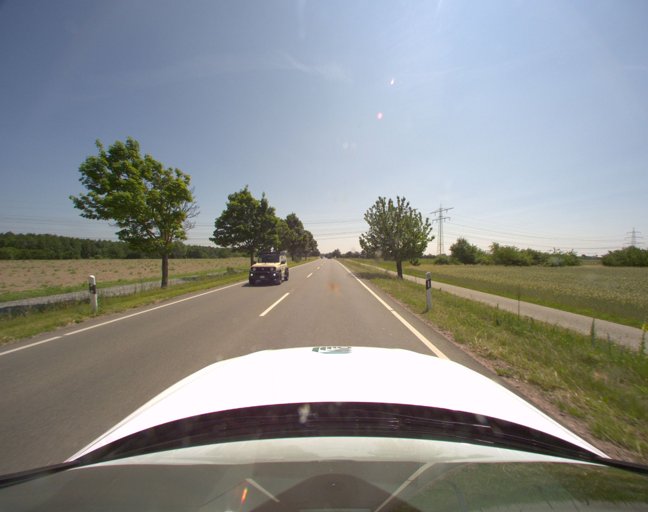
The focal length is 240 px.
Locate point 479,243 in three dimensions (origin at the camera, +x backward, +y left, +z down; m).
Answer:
(-47.15, -29.35, -2.10)

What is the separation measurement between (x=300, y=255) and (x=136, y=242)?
6052 centimetres

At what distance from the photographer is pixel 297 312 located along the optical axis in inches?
259

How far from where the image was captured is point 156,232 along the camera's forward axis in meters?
14.9

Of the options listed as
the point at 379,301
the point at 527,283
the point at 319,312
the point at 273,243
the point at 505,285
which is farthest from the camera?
the point at 273,243

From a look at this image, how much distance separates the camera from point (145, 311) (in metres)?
6.98

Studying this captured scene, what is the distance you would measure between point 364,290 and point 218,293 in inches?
244

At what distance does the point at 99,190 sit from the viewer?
38.3ft

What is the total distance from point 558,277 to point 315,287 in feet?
67.9

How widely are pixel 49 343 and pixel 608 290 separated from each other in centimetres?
2030

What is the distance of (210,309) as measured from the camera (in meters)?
7.17

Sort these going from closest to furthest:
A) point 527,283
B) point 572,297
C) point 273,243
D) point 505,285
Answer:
1. point 572,297
2. point 527,283
3. point 505,285
4. point 273,243

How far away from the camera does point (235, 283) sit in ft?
45.0

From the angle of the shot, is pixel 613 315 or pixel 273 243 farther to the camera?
pixel 273 243

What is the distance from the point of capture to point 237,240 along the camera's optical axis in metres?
27.6

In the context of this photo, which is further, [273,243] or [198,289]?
[273,243]

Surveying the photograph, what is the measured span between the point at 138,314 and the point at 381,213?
53.8ft

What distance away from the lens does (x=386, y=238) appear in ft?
58.6

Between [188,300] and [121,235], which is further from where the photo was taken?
[121,235]

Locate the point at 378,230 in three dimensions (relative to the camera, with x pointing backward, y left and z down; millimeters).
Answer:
(-21873, -4472, -2187)

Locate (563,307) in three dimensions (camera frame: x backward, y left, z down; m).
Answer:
(-11.94, -11.55, 2.57)

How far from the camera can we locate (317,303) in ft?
25.8

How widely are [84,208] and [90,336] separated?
38.1 feet
